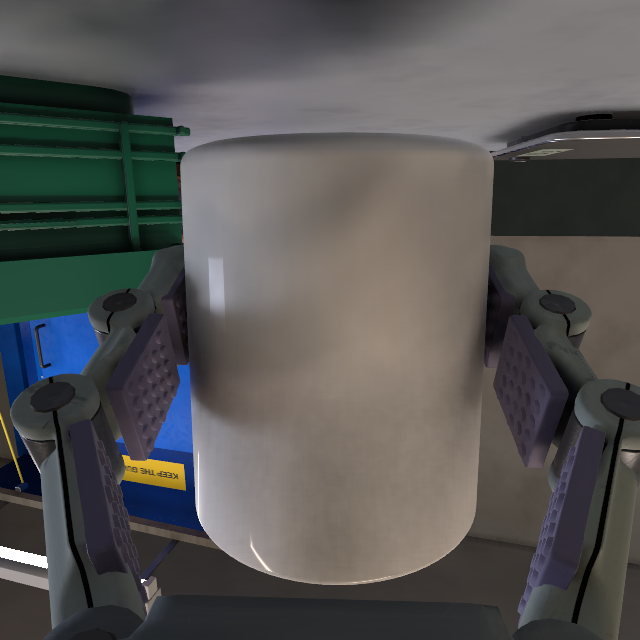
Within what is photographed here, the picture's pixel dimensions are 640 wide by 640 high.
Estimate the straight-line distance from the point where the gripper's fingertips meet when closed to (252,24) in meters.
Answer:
0.088

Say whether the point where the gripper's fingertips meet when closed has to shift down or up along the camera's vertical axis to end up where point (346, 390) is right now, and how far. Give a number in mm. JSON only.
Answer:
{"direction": "down", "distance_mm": 19}

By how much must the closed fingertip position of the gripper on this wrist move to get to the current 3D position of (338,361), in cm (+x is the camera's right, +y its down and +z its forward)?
(-0.1, 1.3, -4.1)

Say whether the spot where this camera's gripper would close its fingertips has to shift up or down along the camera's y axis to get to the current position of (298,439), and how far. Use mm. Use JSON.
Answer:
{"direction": "down", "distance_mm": 30}

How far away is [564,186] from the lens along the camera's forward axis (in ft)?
8.090

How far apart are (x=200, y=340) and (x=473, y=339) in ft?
0.202

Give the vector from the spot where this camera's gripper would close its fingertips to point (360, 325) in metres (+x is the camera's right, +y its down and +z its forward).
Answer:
(0.004, 0.006, -0.042)

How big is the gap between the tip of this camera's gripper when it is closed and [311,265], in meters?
0.046

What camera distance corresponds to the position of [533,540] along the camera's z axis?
9.621 feet

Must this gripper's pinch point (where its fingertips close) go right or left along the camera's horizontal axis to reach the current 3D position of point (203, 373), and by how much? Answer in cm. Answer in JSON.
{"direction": "left", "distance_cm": 3.1}

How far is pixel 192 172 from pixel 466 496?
0.098m

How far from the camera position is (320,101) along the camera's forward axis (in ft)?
0.891

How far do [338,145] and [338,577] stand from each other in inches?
3.54

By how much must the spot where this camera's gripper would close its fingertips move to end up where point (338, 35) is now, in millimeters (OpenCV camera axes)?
(2, -87, 23)

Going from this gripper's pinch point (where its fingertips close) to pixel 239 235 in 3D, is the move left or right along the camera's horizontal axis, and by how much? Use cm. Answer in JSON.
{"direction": "left", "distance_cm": 2.0}

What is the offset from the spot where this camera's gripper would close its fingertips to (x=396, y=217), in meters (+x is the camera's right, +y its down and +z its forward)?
(0.010, -0.014, -0.046)

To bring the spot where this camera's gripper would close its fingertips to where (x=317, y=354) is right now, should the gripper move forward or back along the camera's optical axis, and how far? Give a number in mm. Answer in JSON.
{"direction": "back", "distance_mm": 41}

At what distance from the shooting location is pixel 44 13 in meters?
0.140

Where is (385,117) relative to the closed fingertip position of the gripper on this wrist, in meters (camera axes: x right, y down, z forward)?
(0.039, -0.127, 0.189)

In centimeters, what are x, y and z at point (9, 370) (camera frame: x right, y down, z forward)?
(-138.4, 22.5, 223.7)
